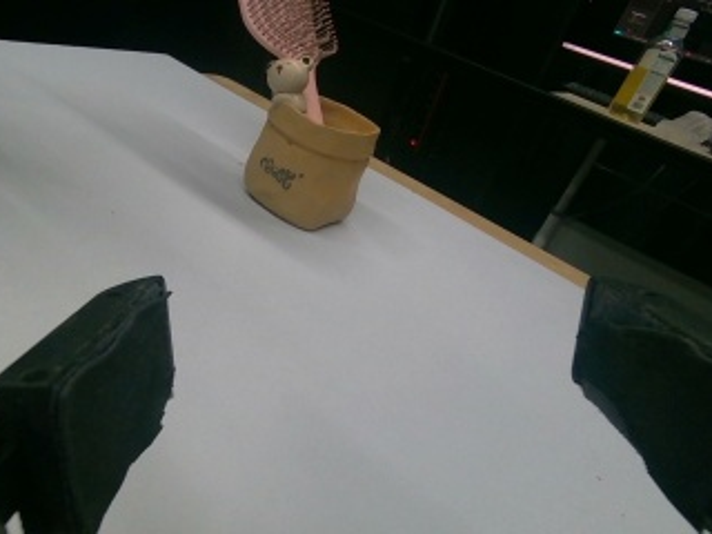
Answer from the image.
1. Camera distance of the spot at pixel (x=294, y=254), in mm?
Somewhere near 314 mm.
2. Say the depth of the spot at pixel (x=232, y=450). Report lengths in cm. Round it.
Depth: 18 cm.
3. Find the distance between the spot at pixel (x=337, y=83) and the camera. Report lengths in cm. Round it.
Roughly 179 cm.
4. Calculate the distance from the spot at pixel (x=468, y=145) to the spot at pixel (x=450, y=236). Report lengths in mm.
My estimate is 1475 mm.
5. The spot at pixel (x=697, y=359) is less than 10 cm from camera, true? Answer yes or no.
yes
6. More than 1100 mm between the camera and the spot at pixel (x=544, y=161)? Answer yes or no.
yes
